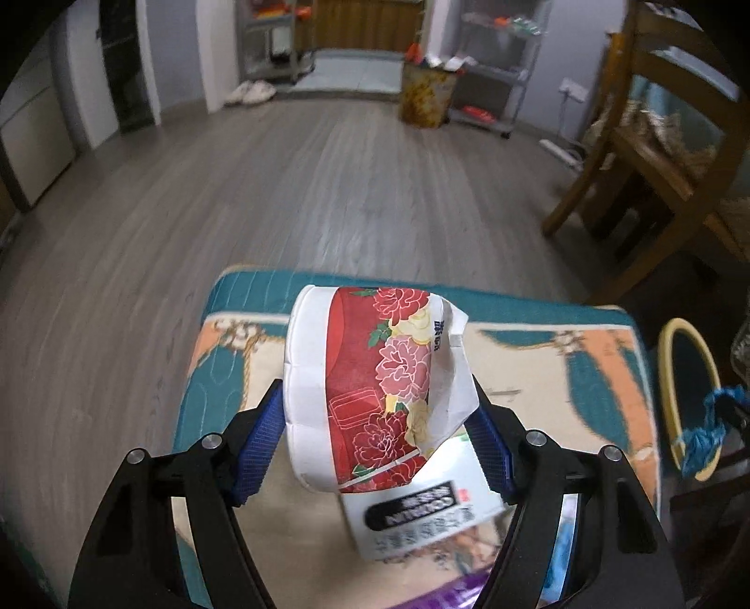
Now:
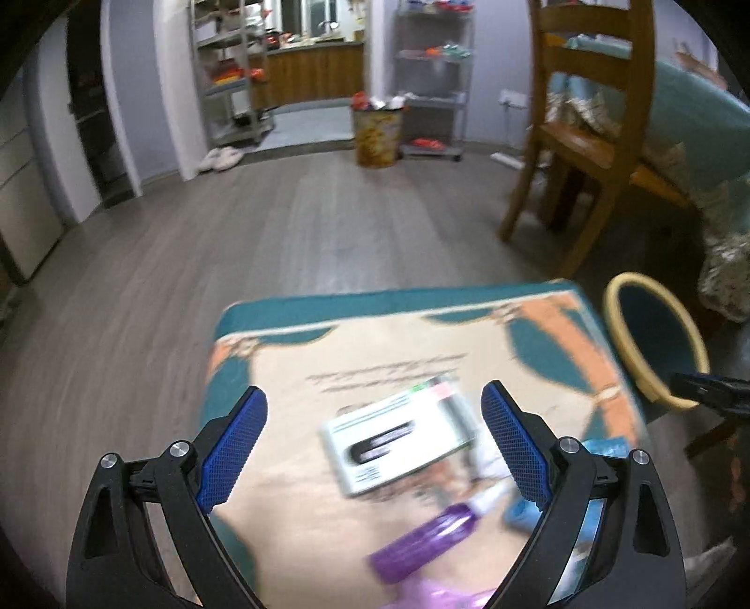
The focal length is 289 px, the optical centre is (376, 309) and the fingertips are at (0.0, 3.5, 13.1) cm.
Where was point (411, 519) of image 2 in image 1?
[424, 582]
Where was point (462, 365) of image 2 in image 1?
[516, 404]
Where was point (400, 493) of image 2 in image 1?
[417, 556]
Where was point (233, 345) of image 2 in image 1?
[226, 330]
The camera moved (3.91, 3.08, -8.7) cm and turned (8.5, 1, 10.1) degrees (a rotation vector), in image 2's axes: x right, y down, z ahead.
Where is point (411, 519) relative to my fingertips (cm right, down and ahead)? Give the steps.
Same point in image 1: (424, 582)
Lens distortion: too large to triangulate
Depth by eye ≈ 19.4 cm
Right of the camera ≈ 2.9 cm
Down from the camera ≈ 17.7 cm
Offset = (right, down, depth) - fingertips = (2.9, 17.7, 19.4) - (0.0, 3.5, 13.1) = (2.9, 14.2, 6.3) cm
If I closed now, would that point be between the fingertips? no
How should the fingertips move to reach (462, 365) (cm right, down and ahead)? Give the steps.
Same point in image 1: (516, 404)
Lens distortion: too large to triangulate
Depth by eye ≈ 29.5 cm
Right of the camera ≈ 9.3 cm
Down from the camera ≈ 6.0 cm
Offset = (right, down, depth) - fingertips = (9.3, 6.0, 29.5) - (0.0, 3.5, 13.1) = (9.3, 2.5, 16.4) cm
If I closed now, would that point be between the fingertips? no
